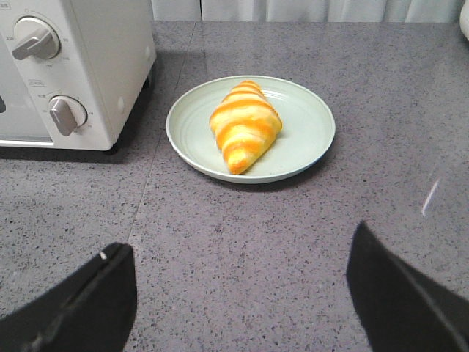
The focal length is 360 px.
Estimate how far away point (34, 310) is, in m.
0.076
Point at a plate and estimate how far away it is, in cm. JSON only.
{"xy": [305, 138], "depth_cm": 43.3}
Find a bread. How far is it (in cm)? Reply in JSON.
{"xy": [245, 121], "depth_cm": 39.5}
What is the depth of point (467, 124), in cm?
45.9
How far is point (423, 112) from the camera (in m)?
0.479
